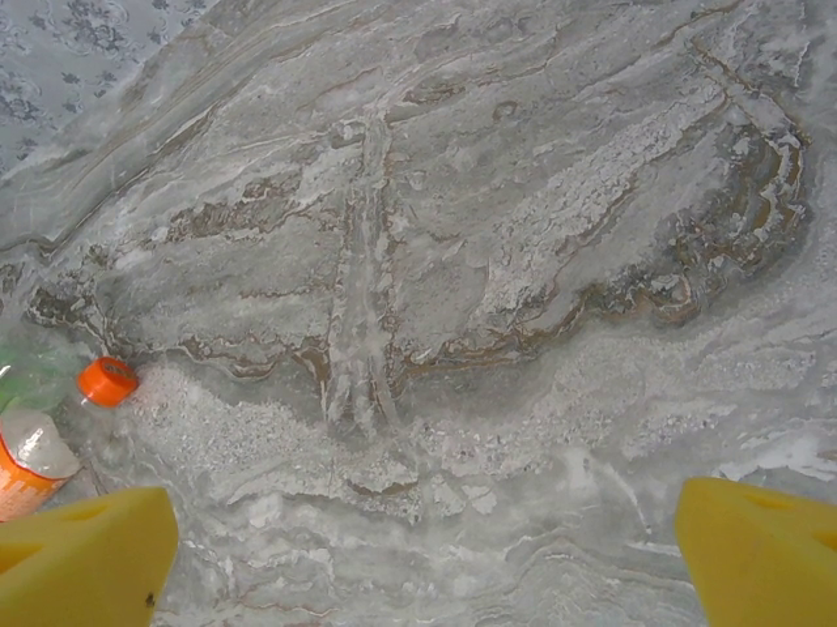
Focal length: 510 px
the orange cap depth along approach from the fingertips - 0.204 m
fingertips → the bottle - 0.328 m
the orange cap offset left or right of the gripper - left: 0.197 m
